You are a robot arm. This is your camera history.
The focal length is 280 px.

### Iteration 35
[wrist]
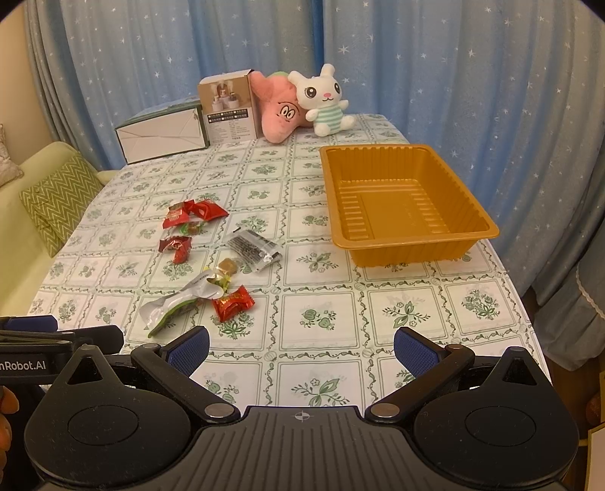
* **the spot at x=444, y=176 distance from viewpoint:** 40.2 cm

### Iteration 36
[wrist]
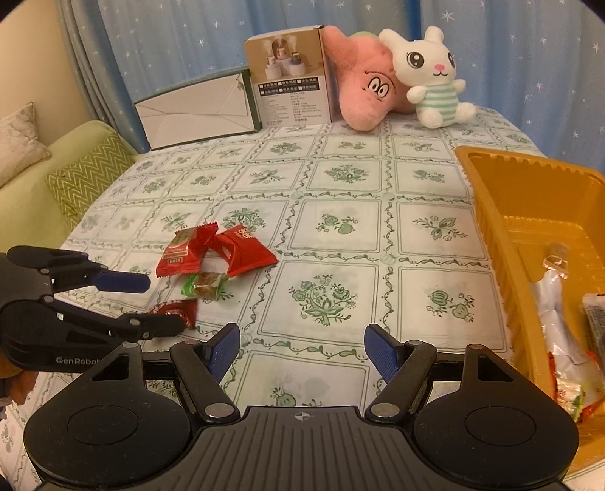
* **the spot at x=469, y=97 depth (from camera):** 48.3 cm
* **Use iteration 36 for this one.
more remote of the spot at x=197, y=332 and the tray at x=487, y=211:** the spot at x=197, y=332
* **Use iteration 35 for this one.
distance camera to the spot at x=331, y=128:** 63.8 cm
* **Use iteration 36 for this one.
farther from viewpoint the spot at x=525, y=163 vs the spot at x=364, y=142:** the spot at x=364, y=142
